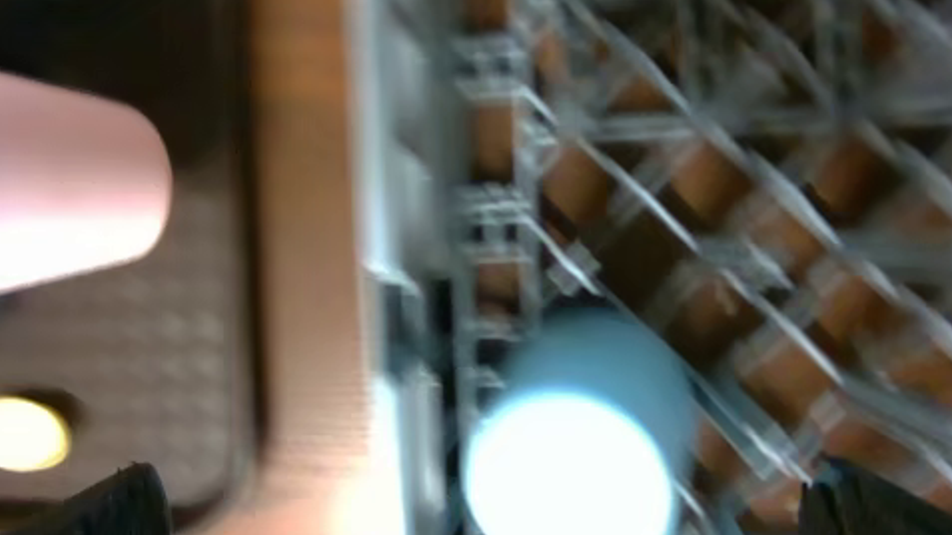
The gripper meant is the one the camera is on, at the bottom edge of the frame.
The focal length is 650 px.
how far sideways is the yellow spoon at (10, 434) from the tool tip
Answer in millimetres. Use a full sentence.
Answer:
The side offset from the fingertips to the yellow spoon at (10, 434) works out to 220 millimeters left.
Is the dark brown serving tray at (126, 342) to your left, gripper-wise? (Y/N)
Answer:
Y
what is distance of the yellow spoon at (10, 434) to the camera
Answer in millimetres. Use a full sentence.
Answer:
The yellow spoon at (10, 434) has a depth from the camera of 304 millimeters.
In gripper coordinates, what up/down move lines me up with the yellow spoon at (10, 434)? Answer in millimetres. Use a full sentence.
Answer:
The up/down move of the end effector in its own frame that lines it up with the yellow spoon at (10, 434) is 121 millimeters down.
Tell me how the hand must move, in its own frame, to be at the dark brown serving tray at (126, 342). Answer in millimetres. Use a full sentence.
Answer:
In the end effector's own frame, reaching the dark brown serving tray at (126, 342) takes a move of 166 millimeters left, 82 millimeters down and 193 millimeters forward.
